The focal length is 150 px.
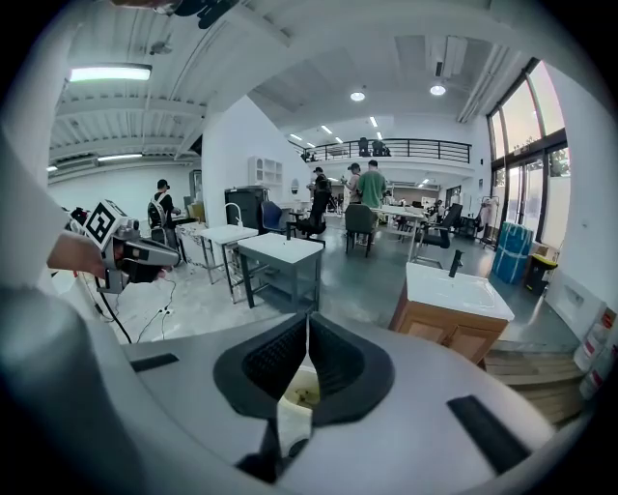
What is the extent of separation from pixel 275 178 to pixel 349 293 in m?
3.65

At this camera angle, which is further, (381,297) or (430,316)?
(381,297)

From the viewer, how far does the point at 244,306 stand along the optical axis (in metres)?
1.52

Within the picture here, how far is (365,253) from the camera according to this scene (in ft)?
7.80

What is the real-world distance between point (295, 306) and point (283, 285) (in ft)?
0.81

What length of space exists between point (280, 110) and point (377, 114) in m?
3.89

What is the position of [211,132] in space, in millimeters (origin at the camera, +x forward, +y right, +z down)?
(1862, -1675, -1882)

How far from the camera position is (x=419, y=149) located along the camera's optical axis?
4.47 meters

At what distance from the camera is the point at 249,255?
47.98 inches

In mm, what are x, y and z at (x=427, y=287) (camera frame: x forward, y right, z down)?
(630, 617, 235)

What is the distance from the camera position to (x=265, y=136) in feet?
11.09

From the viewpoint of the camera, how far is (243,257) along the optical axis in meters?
1.34

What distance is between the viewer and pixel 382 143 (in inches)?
206.56

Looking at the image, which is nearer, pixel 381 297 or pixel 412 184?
pixel 381 297

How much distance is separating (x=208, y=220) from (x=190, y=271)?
94.8 cm

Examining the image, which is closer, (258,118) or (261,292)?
(261,292)

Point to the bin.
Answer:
(301, 392)

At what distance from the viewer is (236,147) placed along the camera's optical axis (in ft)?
8.96
